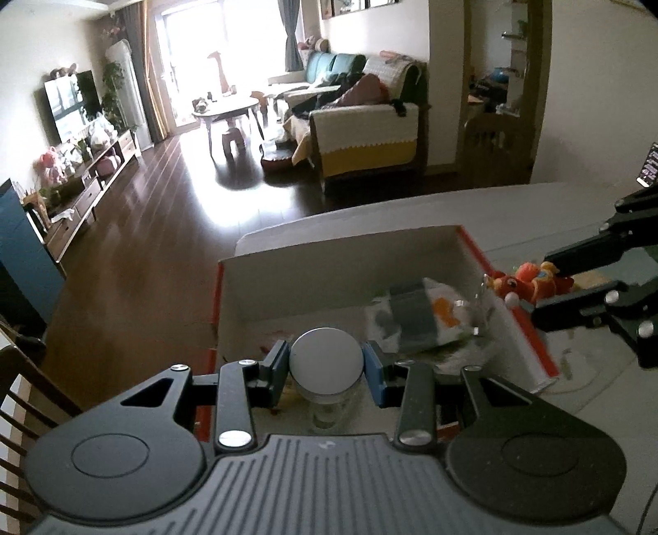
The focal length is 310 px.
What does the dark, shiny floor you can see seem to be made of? The floor seems to be made of wood.
The round silver lid at (x=326, y=360) is how far from the toy at (x=528, y=281)? Tell me briefly. About 116 millimetres.
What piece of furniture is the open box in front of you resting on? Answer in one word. Table
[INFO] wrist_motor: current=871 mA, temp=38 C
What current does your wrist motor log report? The log reports a wrist motor current of 871 mA.
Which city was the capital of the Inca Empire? The capital of the Inca Empire was Cusco.
Need depth of the toy at (x=528, y=281) from the camera. Answer in a sentence. I'd estimate 142 millimetres.
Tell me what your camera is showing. Your camera shows your black gripper with a white-lidded container between its jaws above an open white box with red edges, with a sofa and a television in the background.
Looking at this photo, is pixel (x=111, y=230) or the round silver lid at (x=326, y=360) farther from where the picture was taken? Answer in a sentence. I think pixel (x=111, y=230).
